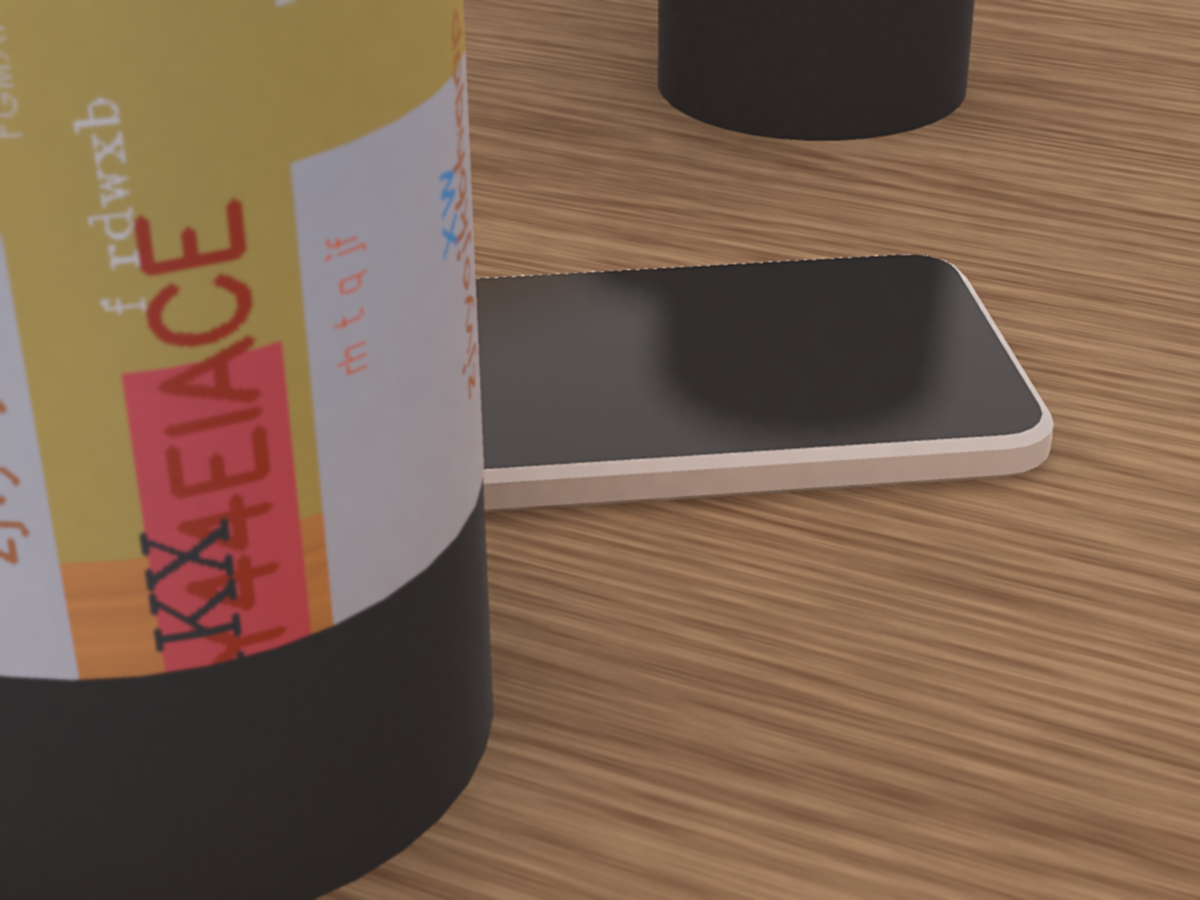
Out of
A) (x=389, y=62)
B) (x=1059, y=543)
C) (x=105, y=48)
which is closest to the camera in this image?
(x=105, y=48)

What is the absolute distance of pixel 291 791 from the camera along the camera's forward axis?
0.799 ft

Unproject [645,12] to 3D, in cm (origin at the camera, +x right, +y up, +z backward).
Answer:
(1.2, 11.9, -54.8)

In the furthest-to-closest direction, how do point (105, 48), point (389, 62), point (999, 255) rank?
point (999, 255), point (389, 62), point (105, 48)

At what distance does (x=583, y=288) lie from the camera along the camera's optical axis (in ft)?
1.259

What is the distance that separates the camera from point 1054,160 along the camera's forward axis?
457 mm

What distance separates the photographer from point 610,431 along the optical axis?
337 mm

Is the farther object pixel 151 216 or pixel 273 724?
pixel 273 724

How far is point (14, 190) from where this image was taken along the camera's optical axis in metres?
0.197

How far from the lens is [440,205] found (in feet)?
0.753

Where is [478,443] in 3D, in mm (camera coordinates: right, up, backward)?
(-16, 1, -259)

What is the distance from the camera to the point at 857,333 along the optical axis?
1.204 ft

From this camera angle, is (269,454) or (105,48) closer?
(105,48)

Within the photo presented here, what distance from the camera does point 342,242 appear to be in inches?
8.47

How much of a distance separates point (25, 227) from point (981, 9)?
0.396 meters

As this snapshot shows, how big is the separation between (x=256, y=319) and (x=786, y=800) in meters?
0.103

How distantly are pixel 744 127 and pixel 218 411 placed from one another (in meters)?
0.276

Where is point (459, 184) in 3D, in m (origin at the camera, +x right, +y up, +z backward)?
(-0.016, 0.031, -0.235)

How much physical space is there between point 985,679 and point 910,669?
1.1 cm

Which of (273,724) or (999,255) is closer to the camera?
(273,724)

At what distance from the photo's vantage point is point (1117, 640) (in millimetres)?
300

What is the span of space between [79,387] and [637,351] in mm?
165
